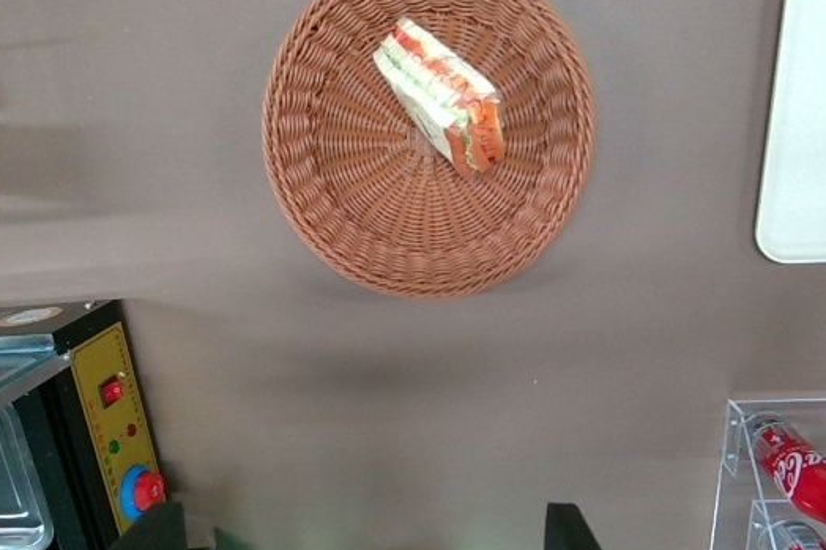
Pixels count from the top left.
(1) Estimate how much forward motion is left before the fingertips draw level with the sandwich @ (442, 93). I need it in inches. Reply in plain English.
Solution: To be level with the sandwich @ (442, 93), the gripper must still advance 13.2 in.
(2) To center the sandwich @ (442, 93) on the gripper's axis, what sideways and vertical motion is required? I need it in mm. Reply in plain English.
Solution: To center the sandwich @ (442, 93) on the tool axis, the gripper moves 34 mm right and 170 mm up.
